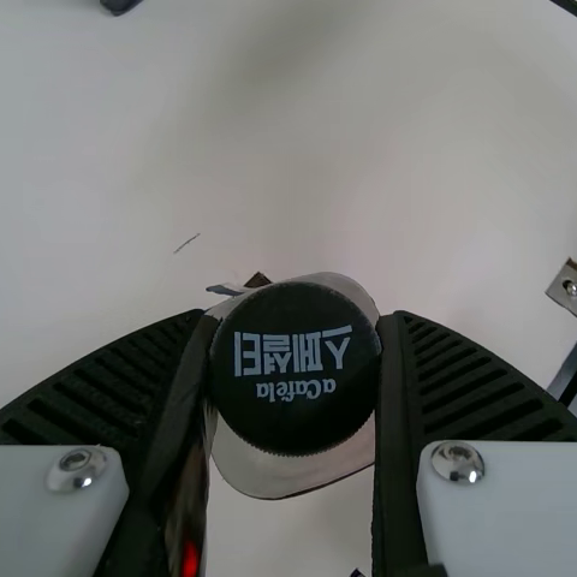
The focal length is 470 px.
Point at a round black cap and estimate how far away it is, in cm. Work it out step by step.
Pixel: (295, 354)
Edges: (285, 453), (303, 283)
Size in the image = √((303 - 285)² + (453 - 283)²) = 171 px
Physical size ≈ 3.9 cm
Depth = focal length × physical size / size in the image = 470 × 3.9 / 171 = 10.7 cm
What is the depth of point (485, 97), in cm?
41.4
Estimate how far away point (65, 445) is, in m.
0.076
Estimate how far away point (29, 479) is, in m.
0.064
